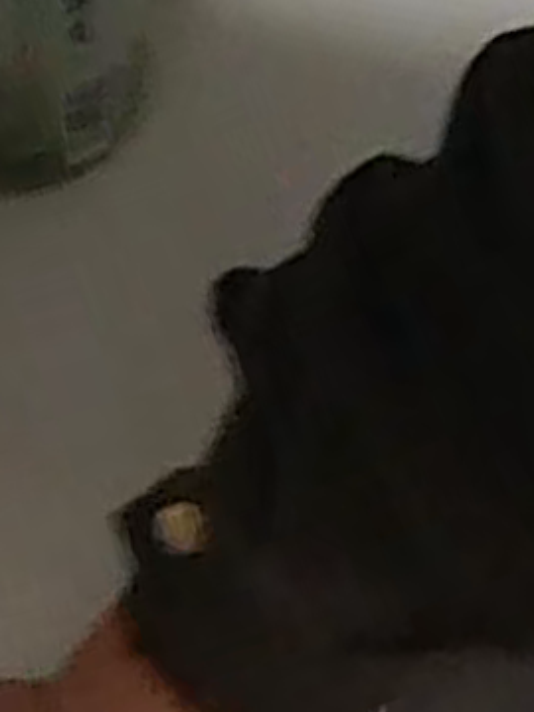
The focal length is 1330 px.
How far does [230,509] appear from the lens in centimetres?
33.4

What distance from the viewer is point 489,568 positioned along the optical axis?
1.070ft

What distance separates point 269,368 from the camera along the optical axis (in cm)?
33.5

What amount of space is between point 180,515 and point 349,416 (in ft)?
0.238

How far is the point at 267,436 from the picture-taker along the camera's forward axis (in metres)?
0.330

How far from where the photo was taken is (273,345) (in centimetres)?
33.8

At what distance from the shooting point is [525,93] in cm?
32.4

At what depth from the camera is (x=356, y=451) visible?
319 mm

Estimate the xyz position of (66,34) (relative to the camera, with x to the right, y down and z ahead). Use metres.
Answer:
(-0.087, -0.140, 0.566)

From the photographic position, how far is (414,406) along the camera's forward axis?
31.5cm

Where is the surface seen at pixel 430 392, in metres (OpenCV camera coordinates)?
(0.038, 0.008, 0.314)

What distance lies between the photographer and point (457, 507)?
32.0 cm

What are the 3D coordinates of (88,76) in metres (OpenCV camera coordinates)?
(-0.082, -0.128, 0.596)

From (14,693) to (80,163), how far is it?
0.939 ft
